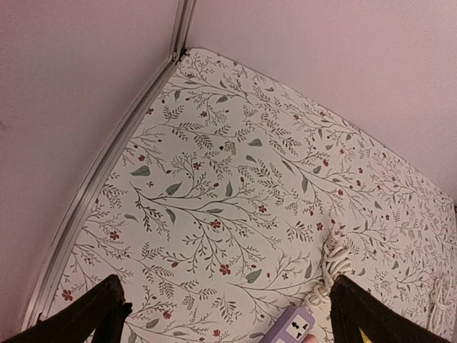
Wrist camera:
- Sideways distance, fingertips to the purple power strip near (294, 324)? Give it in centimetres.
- right by 11 cm
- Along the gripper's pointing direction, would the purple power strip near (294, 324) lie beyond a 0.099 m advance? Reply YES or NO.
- YES
